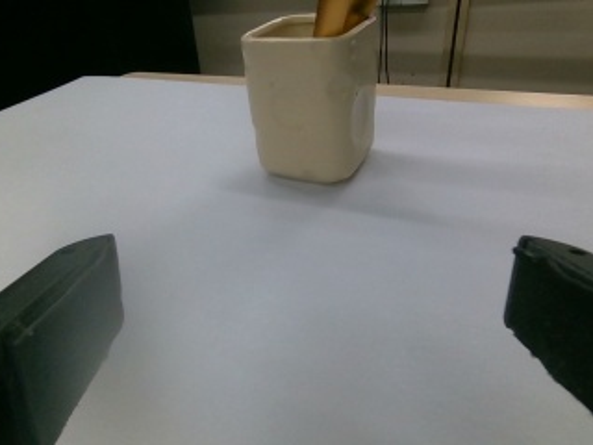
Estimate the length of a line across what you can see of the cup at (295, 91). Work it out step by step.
Real size ≈ 9.5 cm
Edges: (249, 91), (375, 91)
Apparent size = 375 − 249 = 126 px
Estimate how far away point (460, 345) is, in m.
0.19
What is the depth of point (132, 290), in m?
0.24
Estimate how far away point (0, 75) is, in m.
1.04
